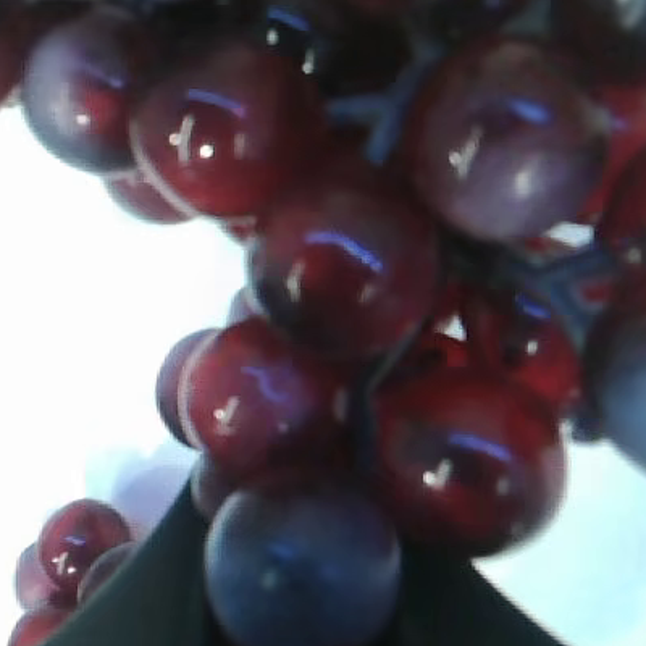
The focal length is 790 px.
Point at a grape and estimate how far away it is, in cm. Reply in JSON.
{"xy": [301, 559], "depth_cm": 7.1}
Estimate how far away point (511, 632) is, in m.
0.073
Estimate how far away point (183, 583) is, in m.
0.082
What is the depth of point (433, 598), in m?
0.079
